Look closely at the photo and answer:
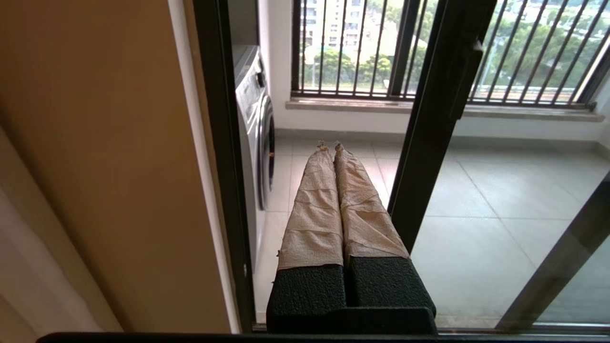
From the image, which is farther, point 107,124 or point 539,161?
point 539,161

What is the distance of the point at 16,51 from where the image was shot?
18.24 inches

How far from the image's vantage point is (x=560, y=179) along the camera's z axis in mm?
2056

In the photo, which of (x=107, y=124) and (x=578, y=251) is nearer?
(x=107, y=124)

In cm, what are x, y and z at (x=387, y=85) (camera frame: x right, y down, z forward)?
(65.2, -71.7, 246.5)

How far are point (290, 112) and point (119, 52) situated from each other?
1.955 meters

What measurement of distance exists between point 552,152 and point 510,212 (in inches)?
35.28

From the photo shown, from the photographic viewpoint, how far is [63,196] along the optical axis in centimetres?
64.0

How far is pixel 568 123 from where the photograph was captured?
234.7 centimetres

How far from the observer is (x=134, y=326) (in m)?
0.923

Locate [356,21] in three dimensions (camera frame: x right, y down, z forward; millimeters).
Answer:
(364, -1112, 2227)

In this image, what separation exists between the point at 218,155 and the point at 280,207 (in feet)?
3.620

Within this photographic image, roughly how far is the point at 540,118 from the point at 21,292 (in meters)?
3.007

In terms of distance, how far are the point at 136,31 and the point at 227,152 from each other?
284 mm

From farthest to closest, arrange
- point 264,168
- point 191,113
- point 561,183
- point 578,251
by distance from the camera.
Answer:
point 561,183
point 264,168
point 578,251
point 191,113

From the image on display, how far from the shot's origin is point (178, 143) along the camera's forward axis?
54.4 cm

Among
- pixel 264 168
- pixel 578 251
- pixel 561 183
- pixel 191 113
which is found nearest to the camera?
pixel 191 113

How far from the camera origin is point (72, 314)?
0.732 m

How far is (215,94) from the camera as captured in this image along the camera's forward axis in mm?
583

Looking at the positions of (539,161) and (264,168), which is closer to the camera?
(264,168)

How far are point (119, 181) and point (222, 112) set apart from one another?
0.806ft

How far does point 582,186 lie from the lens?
2.000m

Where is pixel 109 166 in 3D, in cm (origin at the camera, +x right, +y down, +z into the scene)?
(-37.2, -1.7, 58.3)
